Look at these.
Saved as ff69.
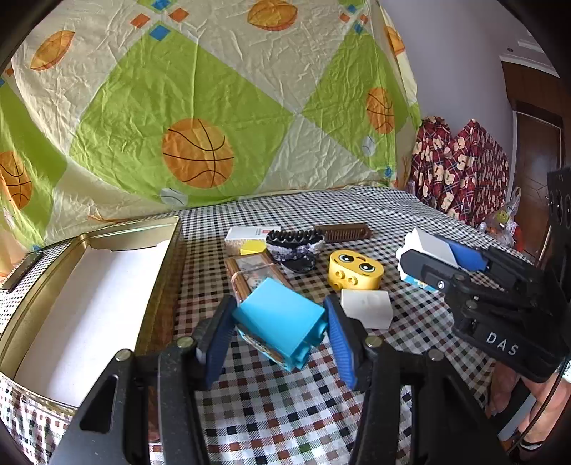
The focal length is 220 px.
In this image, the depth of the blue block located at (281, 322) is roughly 3.9 inches.
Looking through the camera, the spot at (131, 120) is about 12.2 inches away.
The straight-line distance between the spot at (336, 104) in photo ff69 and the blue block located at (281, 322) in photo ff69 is 22.7 inches.
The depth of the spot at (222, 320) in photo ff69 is 3.6 inches.
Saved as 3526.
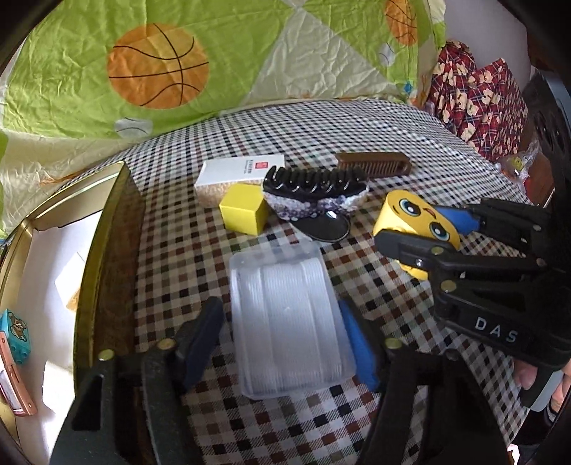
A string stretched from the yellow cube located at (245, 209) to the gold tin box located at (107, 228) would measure 3.8 inches.
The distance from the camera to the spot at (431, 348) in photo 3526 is 3.9 inches.
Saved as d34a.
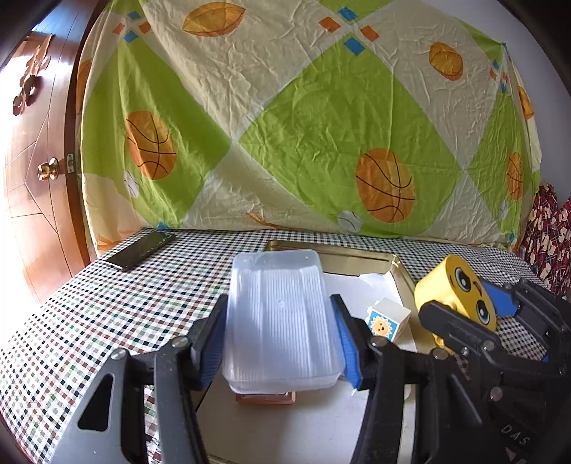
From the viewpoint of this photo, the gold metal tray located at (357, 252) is 12.2 inches away.
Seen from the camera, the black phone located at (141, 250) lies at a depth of 14.1 inches.
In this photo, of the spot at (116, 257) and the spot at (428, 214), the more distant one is the spot at (428, 214).
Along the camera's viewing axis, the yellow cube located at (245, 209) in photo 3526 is 5.6 inches out.
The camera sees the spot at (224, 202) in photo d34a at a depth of 17.5 inches.
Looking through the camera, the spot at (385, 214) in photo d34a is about 16.9 inches away.
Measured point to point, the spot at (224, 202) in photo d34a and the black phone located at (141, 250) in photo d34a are 7.8 inches apart.
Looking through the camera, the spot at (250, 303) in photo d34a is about 4.1 inches away.
